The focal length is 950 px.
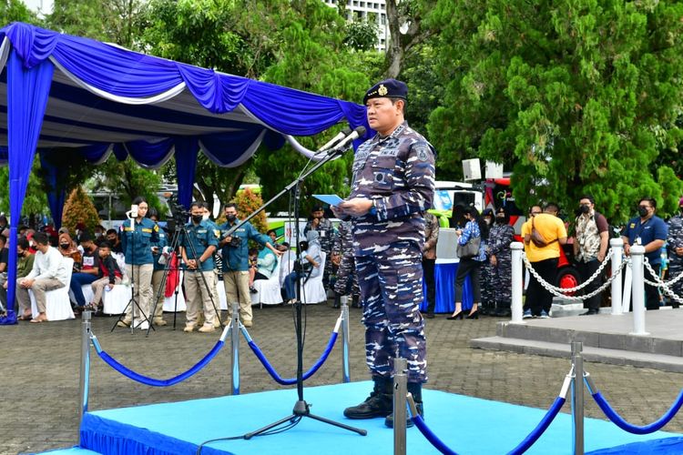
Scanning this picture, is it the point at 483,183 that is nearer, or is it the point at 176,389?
the point at 176,389

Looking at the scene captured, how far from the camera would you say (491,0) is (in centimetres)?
1873

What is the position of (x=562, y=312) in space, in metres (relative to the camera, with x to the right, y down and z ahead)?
(3.53, 1.36, 15.12)

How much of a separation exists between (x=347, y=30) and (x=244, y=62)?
4.40m

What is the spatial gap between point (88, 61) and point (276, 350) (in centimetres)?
513

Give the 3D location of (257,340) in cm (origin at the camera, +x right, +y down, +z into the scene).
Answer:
(-113, 153, 1273)

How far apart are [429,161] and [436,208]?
2485cm

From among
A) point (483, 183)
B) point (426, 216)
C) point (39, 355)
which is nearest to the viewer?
point (39, 355)

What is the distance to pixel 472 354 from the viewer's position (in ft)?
37.3

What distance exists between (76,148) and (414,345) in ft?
57.8

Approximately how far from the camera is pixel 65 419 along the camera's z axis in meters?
7.45

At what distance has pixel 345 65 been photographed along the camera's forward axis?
22938 millimetres

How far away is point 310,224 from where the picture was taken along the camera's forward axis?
60.1ft

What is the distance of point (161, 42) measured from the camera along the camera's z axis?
86.7ft

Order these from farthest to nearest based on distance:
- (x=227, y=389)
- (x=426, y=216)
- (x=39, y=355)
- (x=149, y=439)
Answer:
(x=426, y=216)
(x=39, y=355)
(x=227, y=389)
(x=149, y=439)

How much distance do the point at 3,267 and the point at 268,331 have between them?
19.3 ft

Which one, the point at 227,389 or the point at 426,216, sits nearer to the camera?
the point at 227,389

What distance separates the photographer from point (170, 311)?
56.5ft

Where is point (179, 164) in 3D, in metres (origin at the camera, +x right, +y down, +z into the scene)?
(-3.50, -1.37, 20.48)

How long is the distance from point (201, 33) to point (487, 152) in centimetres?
1041

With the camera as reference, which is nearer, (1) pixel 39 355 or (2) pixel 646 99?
(1) pixel 39 355

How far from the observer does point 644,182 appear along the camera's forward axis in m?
18.2

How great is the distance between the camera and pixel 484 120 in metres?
20.5
